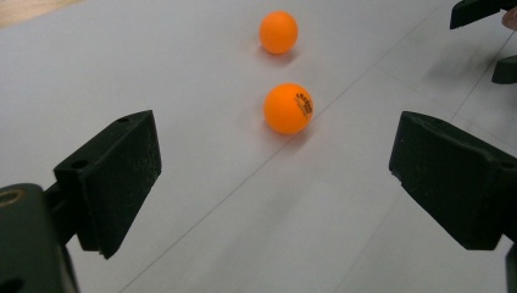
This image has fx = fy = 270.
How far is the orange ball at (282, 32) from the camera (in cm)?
27.0
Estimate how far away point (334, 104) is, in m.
0.250
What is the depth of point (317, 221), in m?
0.187
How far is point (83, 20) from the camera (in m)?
0.293
